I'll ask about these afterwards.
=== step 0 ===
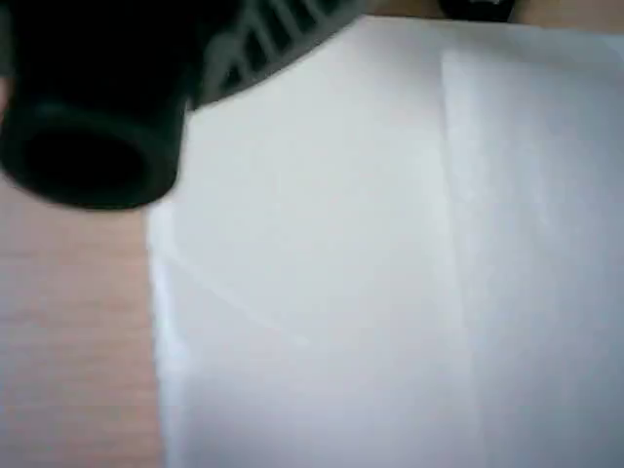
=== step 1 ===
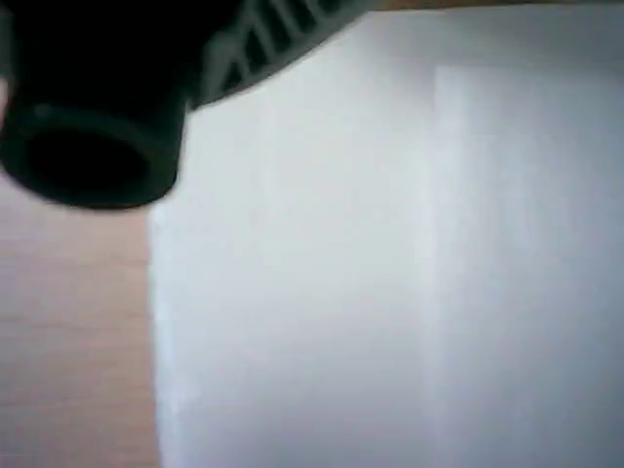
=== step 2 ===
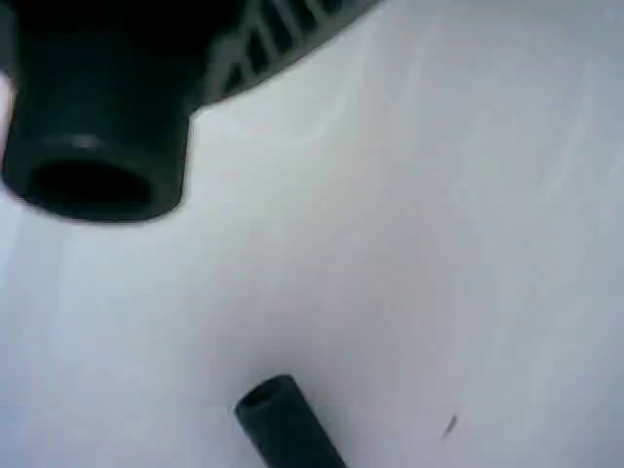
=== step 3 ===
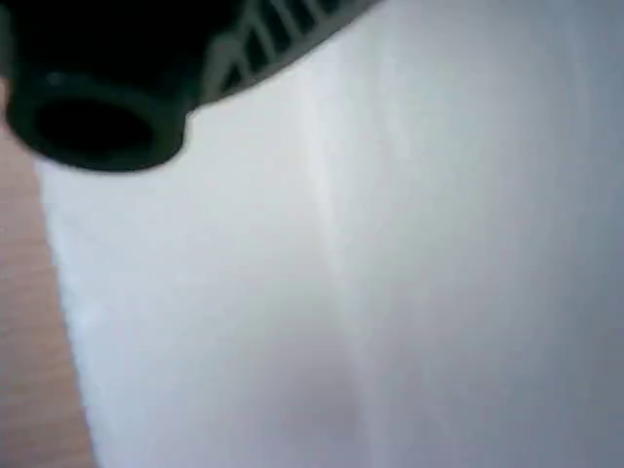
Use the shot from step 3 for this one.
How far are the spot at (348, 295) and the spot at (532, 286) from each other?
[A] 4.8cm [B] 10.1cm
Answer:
B
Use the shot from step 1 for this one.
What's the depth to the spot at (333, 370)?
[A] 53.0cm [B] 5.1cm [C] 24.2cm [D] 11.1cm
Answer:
C
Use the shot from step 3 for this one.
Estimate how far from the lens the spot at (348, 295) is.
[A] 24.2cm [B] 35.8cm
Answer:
A
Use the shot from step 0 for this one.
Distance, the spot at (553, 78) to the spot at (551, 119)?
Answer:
1.6cm
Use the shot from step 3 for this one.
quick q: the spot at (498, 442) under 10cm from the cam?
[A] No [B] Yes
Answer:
A
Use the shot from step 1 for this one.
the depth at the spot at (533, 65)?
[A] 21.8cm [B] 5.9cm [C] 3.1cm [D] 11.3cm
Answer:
A
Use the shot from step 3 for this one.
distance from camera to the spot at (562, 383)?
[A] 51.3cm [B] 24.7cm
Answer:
B
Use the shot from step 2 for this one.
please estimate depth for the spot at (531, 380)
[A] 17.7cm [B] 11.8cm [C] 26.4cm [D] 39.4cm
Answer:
C
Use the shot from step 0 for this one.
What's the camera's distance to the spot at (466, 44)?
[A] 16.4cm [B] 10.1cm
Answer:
A
